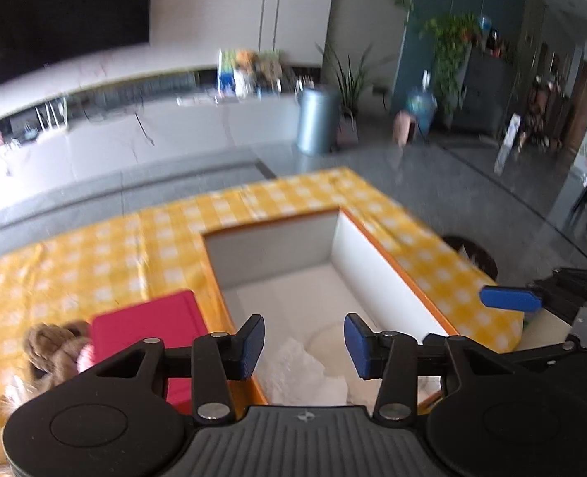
Checking: how far is point (182,232) from my camera right now, in centimeters?
=> 54.5
Estimate, in the real 3D scene, the distance from point (196,323) to point (182,232). Use centimeters.
=> 31.1
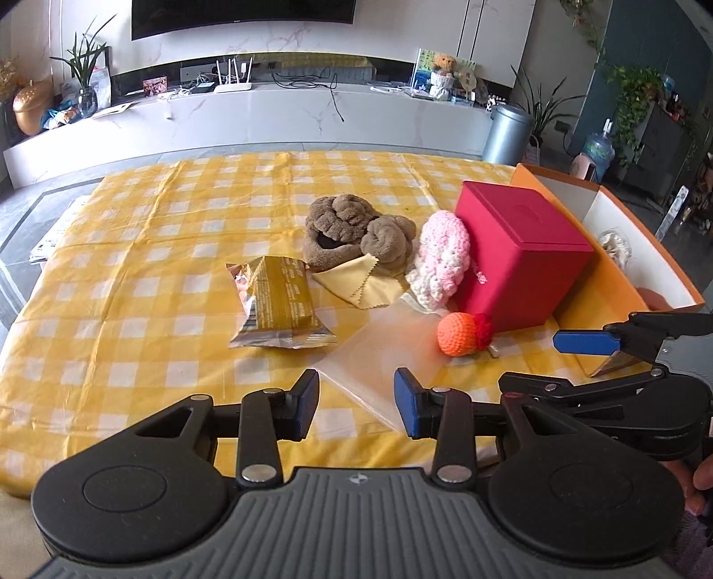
Checking: how far is point (577,363) from my camera right now, in centimeters?
=> 32.1
Estimate, in the real 3D scene, the distance from point (322,300) to point (359,326). Use centimeters.
=> 5.0
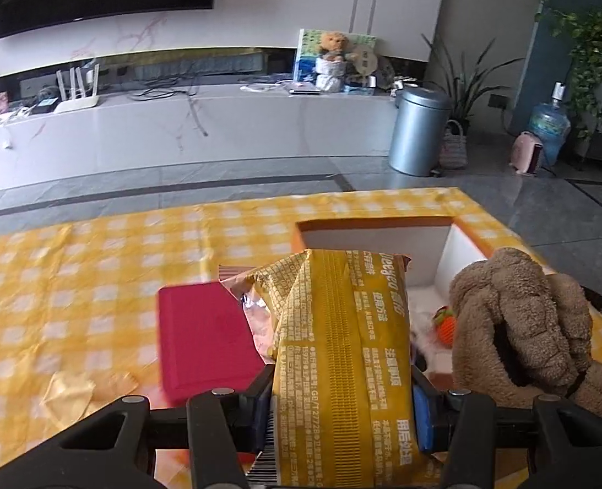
Checking: how far is point (498,286) from my camera right now, in centimeters?
=> 16.6
Estimate, in the real 3D scene, the distance from point (498,286) to point (182,82). Use centimeters.
=> 193.0
